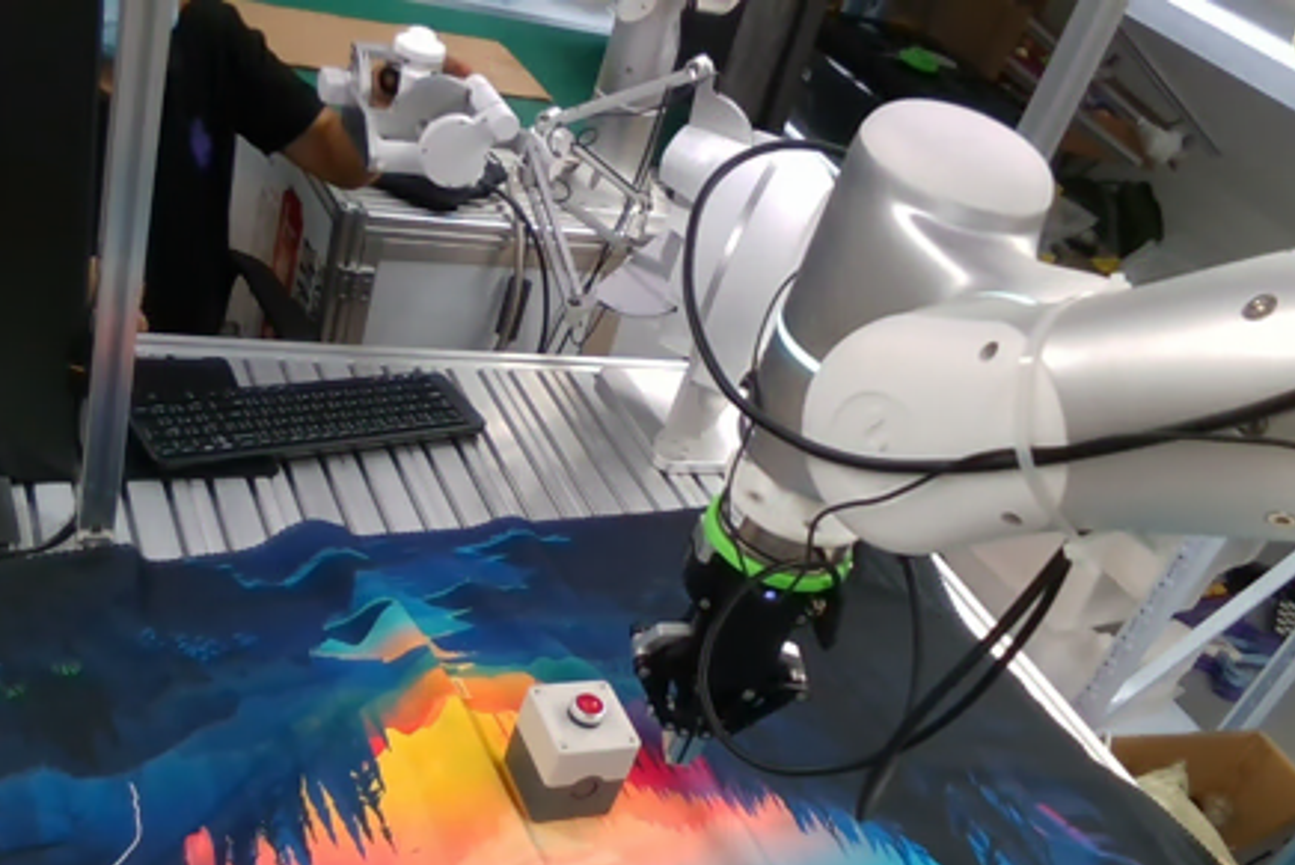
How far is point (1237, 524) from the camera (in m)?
0.458
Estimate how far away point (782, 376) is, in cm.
71.2
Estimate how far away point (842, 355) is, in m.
0.547
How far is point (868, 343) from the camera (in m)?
0.536
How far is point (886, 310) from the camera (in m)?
0.649
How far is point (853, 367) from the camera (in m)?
0.540
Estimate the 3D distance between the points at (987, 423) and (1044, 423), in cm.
2.2
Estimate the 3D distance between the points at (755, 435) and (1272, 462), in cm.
33.4
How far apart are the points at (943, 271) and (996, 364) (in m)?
0.120
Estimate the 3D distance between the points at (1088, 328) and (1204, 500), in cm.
7.3
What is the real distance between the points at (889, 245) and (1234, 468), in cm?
23.5
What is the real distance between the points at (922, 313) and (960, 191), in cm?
9.6
